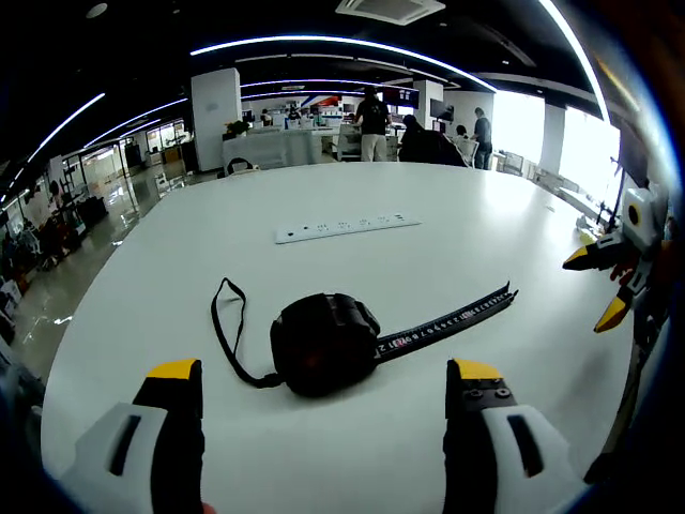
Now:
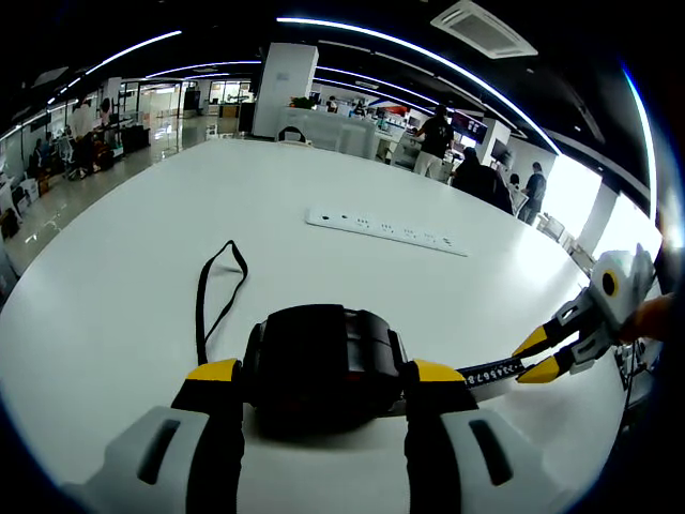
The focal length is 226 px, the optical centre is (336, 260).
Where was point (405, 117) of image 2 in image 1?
[338, 106]
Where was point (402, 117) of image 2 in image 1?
[336, 106]
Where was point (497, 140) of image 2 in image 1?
[432, 100]
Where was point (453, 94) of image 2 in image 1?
[377, 70]
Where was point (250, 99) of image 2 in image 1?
[188, 137]
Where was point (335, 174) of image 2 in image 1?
[288, 189]
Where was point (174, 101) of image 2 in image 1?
[117, 162]
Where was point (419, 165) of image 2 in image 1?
[364, 149]
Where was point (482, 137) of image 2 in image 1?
[416, 102]
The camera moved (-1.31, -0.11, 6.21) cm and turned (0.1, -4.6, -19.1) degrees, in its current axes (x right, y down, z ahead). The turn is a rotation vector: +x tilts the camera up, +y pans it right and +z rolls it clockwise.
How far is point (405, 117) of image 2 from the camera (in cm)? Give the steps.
In image 1: (338, 106)
Lens distortion: too large to triangulate
Depth ≈ 519.0 cm
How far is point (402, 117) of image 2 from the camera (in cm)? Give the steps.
In image 1: (336, 106)
Lens distortion: too large to triangulate
Depth ≈ 515.9 cm
